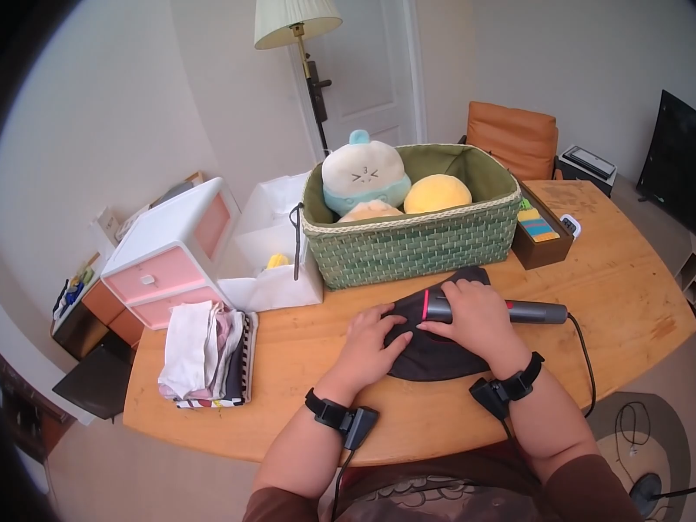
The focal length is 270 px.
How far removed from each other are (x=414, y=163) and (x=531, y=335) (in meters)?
0.470

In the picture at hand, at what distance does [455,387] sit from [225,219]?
60.0cm

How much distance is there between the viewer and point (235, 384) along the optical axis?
1.323ft

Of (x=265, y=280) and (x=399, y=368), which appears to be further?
(x=265, y=280)

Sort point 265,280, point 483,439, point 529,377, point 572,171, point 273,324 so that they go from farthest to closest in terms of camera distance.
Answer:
point 572,171, point 273,324, point 265,280, point 483,439, point 529,377

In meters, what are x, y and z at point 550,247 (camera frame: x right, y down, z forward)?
(0.407, -0.034, 0.428)

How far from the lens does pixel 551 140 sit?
1.107 m

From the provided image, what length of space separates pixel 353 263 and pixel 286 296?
0.483 ft

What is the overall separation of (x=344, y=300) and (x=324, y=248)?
12.2 cm

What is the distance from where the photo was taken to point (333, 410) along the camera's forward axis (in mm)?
325

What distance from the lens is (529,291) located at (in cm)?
42.9

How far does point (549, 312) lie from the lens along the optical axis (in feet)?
1.049

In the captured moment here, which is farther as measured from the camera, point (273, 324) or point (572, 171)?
point (572, 171)

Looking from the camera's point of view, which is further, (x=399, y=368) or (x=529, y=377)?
(x=399, y=368)

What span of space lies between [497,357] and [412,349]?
0.442ft

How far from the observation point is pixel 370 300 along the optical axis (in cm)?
51.3

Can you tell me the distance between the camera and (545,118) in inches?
40.77

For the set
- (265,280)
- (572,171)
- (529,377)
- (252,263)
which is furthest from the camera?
(572,171)

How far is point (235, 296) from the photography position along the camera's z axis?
1.675ft

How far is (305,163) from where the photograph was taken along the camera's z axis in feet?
4.996

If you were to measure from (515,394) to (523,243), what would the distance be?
326 millimetres

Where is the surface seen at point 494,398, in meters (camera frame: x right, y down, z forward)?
(0.197, 0.190, 0.292)

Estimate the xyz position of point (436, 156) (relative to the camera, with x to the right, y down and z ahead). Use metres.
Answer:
(0.213, -0.265, 0.607)
